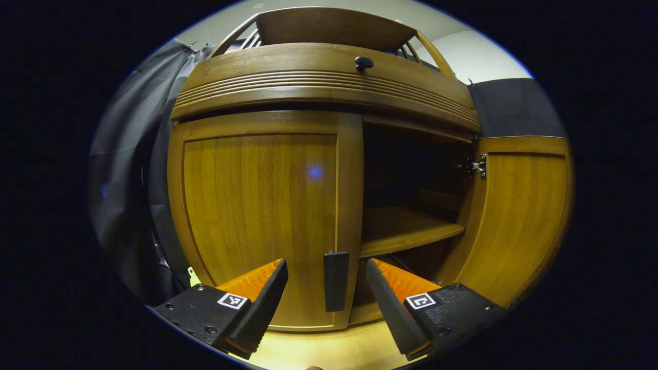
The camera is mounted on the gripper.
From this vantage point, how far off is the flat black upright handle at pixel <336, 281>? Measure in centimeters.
19.3
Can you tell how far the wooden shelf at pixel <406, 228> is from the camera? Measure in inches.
11.6
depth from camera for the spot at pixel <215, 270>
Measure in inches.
7.2
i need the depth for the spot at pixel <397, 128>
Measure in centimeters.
21.8
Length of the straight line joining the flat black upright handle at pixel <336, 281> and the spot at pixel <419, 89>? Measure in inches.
13.7
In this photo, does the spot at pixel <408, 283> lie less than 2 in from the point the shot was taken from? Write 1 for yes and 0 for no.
0
